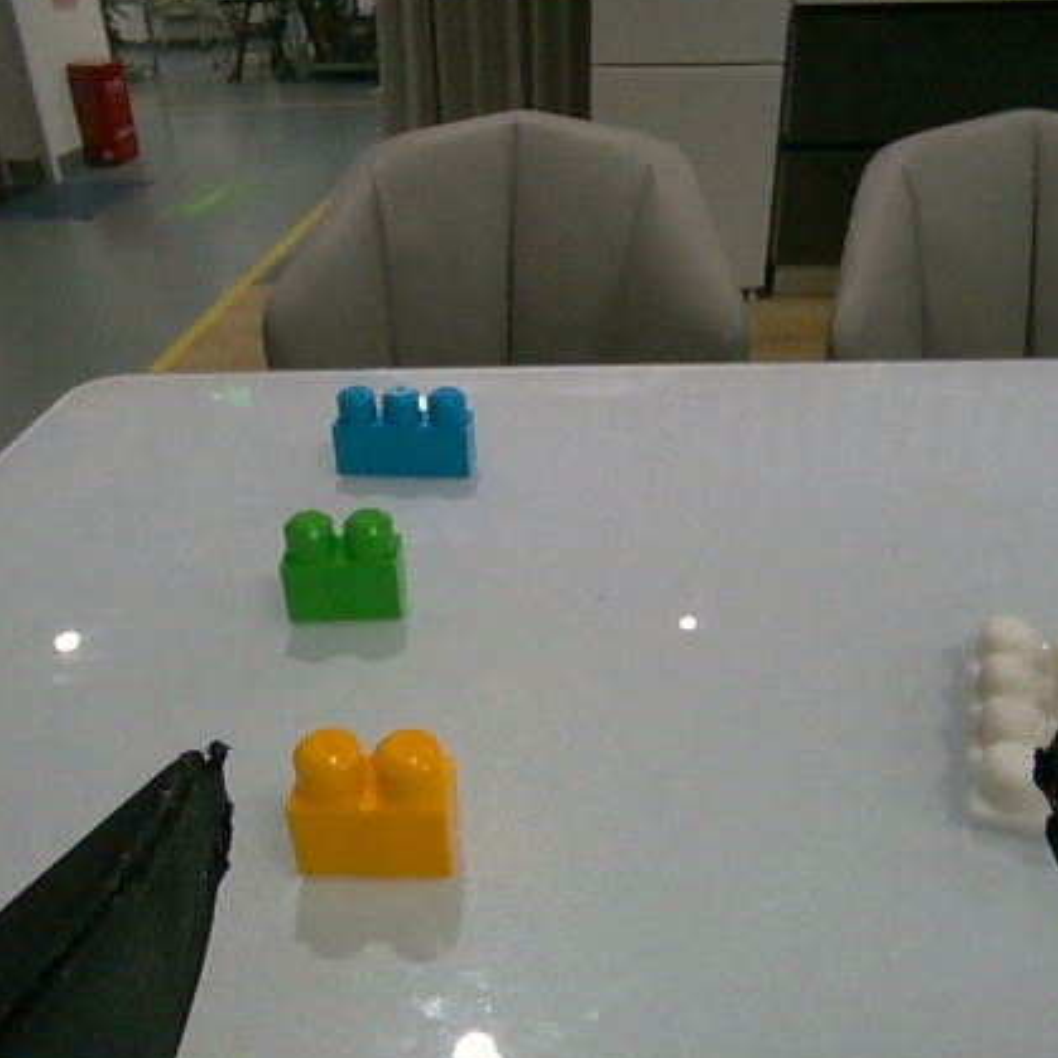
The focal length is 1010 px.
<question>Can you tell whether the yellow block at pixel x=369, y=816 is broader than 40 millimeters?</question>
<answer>yes</answer>
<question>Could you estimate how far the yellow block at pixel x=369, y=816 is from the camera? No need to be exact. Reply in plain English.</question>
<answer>The range from the camera to the yellow block at pixel x=369, y=816 is 39 centimeters.</answer>
